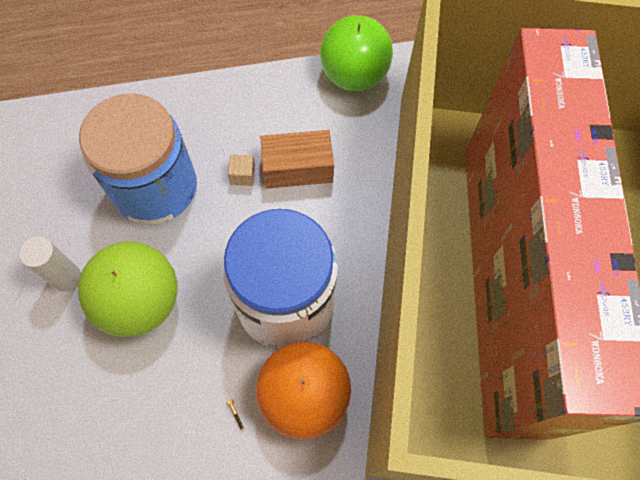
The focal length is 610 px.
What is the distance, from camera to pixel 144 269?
505 mm

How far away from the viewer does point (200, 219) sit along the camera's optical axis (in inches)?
23.64

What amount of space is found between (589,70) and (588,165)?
0.259 feet

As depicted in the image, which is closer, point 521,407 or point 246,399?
point 521,407

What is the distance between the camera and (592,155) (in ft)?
1.368

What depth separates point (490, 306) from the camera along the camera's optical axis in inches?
20.35

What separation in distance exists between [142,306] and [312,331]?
0.142 m

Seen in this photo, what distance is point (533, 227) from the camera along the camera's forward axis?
41.8 centimetres

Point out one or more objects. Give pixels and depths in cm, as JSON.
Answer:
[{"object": "jar", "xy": [138, 158], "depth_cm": 50.5}, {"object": "block", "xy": [241, 170], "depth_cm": 59.5}]

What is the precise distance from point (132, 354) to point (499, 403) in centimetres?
31.8

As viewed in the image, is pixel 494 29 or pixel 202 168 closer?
pixel 494 29

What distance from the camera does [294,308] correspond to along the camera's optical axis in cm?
44.3

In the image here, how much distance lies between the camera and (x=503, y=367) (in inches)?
18.72

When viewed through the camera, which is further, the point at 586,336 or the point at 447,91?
the point at 447,91

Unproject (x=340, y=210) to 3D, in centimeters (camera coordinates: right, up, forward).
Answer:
(2.0, 2.9, 60.5)

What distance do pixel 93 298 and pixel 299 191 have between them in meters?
0.222

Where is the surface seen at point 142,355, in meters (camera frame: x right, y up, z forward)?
(-0.159, -0.104, 0.550)

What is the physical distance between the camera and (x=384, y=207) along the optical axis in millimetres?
607
